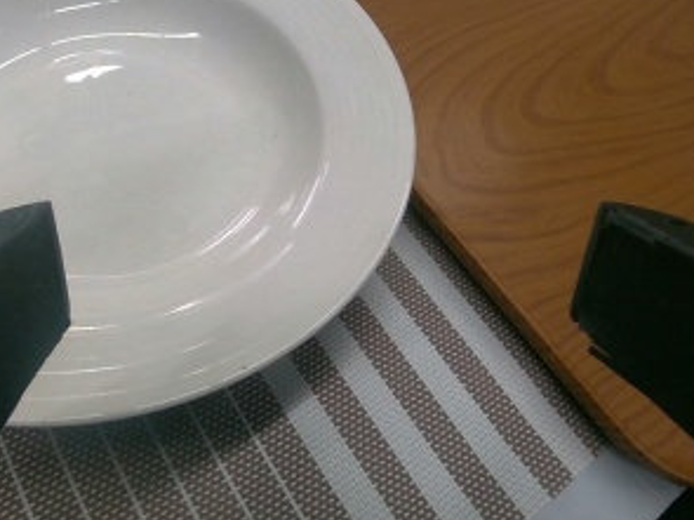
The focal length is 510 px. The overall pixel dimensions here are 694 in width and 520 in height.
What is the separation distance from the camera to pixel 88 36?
0.201m

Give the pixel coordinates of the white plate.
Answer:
(130, 161)

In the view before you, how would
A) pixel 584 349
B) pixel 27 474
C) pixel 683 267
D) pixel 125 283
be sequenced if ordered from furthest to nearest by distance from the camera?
pixel 584 349
pixel 125 283
pixel 27 474
pixel 683 267

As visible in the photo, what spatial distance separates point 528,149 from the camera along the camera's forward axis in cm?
23.0

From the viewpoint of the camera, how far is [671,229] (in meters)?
0.079

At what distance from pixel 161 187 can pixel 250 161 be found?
0.114 feet

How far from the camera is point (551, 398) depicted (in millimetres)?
183

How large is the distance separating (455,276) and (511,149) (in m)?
0.068

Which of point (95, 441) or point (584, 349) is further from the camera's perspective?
point (584, 349)

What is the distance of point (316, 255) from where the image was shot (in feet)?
0.506

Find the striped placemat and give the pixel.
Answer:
[354,455]

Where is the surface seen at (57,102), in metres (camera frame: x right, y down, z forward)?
(-0.112, -0.061, 0.185)

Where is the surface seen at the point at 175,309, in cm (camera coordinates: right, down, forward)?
(-5.0, 1.4, 14.5)

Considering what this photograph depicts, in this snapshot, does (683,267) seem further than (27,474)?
No

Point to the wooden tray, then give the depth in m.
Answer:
(615, 114), 0.252 m

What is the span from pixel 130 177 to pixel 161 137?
0.021m

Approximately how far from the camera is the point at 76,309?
14.7 cm

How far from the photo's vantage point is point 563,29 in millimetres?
274

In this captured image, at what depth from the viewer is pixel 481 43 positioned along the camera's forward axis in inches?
10.10

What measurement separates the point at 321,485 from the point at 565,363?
0.089m
